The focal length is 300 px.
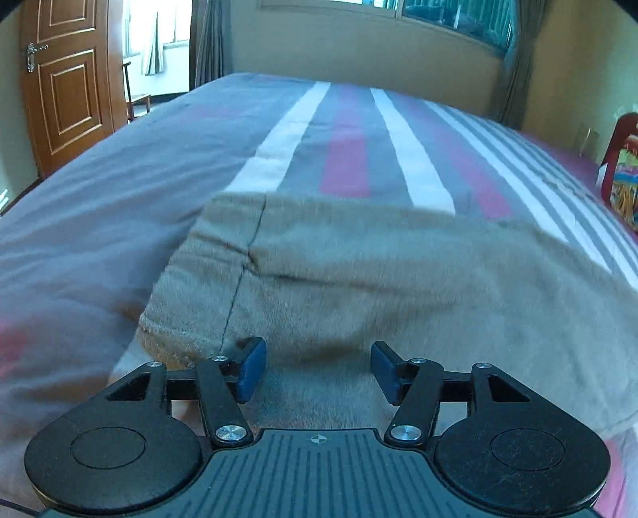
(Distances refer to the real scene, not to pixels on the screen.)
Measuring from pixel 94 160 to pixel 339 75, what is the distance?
158.2 centimetres

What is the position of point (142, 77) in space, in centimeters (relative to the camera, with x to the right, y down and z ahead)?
(-205.8, -230.1, 243.8)

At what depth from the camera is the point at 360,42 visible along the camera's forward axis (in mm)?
1336

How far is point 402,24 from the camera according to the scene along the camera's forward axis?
4.113 ft

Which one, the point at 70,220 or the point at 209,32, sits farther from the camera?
the point at 209,32

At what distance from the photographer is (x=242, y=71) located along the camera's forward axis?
1.431 metres

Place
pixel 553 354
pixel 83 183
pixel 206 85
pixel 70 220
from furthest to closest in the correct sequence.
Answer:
pixel 206 85, pixel 83 183, pixel 70 220, pixel 553 354

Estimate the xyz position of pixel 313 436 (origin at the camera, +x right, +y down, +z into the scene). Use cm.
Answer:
(-0.1, 3.8, 6.1)

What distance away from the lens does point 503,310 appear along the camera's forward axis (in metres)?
0.186

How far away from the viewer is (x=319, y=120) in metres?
0.504

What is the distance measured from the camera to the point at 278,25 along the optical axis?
1.268 m

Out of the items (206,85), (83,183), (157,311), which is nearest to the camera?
(157,311)

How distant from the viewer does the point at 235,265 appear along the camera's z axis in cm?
16.3

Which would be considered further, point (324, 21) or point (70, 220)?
point (324, 21)

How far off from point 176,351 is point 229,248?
0.224 feet

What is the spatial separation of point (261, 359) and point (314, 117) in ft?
1.675

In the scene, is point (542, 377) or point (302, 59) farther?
point (302, 59)

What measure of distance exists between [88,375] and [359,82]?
184.8cm

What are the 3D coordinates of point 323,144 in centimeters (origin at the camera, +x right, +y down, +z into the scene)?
(0.7, -18.8, 40.3)

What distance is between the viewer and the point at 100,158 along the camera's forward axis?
0.329 meters

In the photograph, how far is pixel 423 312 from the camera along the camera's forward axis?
164 mm

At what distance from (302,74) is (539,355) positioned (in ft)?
5.917

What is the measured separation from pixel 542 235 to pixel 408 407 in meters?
0.297
